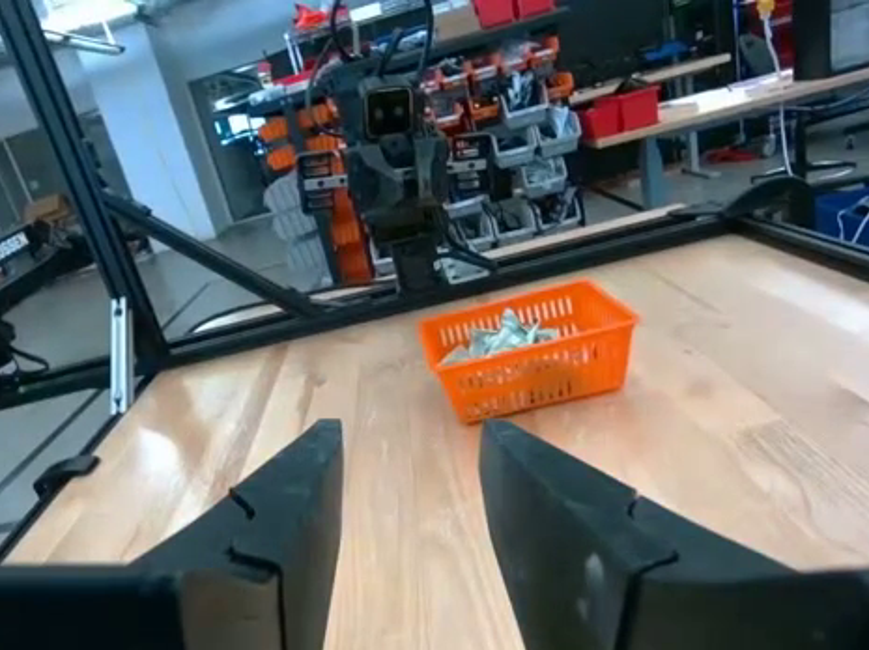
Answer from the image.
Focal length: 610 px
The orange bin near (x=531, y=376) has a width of 0.141 meters.
